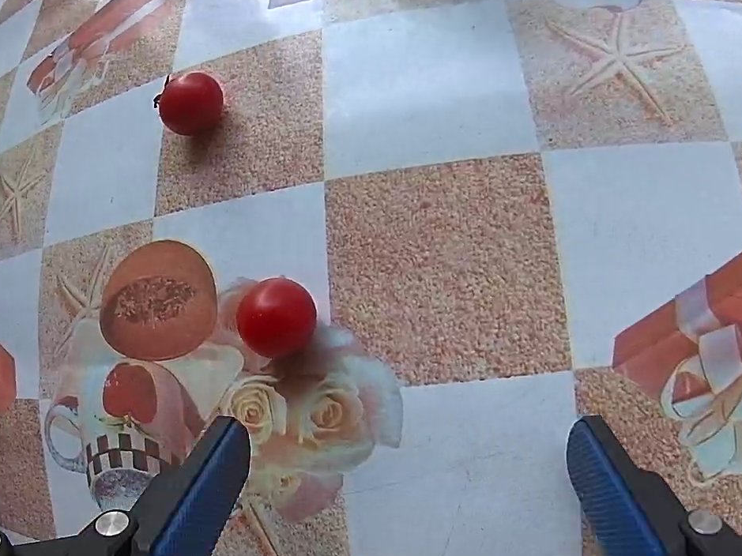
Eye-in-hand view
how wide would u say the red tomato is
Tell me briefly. 22 mm wide.
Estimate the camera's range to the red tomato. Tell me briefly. The red tomato sits about 121 mm away.
